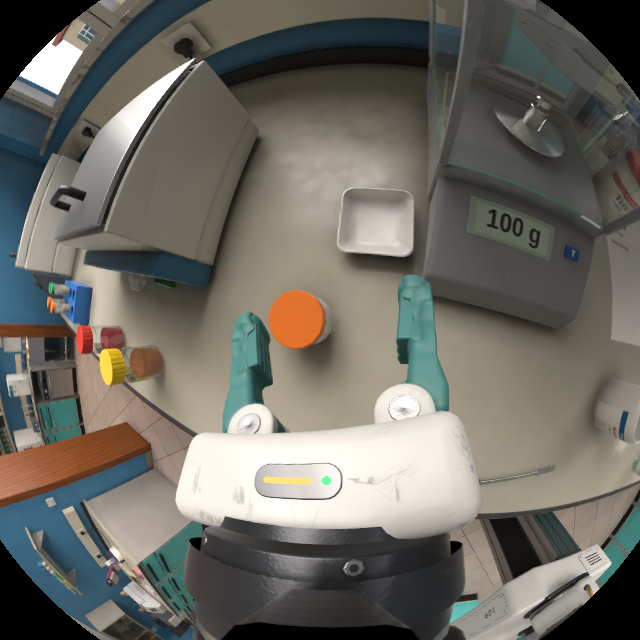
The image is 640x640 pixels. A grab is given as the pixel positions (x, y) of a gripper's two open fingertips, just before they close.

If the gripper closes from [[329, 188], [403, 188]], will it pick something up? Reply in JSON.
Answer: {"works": false, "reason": "slips"}

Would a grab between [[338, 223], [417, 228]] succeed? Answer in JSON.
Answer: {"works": true}

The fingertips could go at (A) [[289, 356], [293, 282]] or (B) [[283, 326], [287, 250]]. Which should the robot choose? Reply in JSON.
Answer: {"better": "A", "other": "finger_hits_object"}

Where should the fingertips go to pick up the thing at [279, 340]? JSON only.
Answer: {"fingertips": [[303, 355], [308, 284]]}

